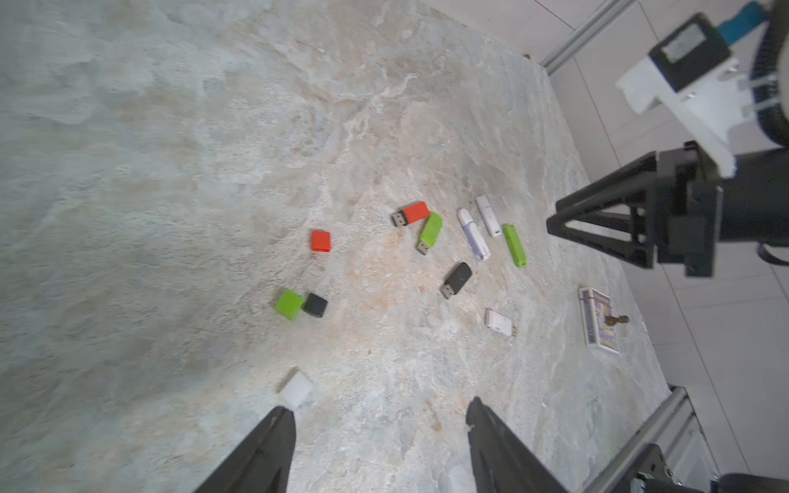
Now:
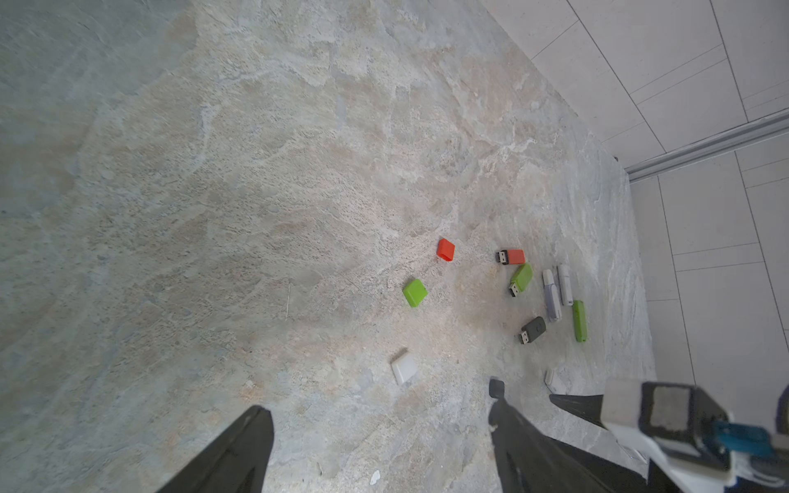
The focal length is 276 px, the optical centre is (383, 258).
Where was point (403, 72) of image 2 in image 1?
[208, 60]
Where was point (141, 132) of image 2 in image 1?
out of view
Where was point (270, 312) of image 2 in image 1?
[88, 410]
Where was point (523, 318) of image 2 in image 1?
[444, 271]
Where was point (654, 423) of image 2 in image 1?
moved
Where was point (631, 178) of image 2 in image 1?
[549, 70]
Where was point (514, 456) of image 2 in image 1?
on the gripper
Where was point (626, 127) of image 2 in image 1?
[523, 19]
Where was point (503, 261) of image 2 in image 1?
[402, 223]
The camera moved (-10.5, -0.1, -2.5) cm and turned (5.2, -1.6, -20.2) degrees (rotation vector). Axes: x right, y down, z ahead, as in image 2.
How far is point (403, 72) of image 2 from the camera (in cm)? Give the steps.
In image 1: (208, 60)
Lens distortion: small, but non-square pixels can throw off triangulation
Estimated depth ~ 28.3 cm
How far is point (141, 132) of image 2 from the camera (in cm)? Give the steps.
In image 1: out of view, so can't triangulate
Estimated depth ~ 15.3 cm
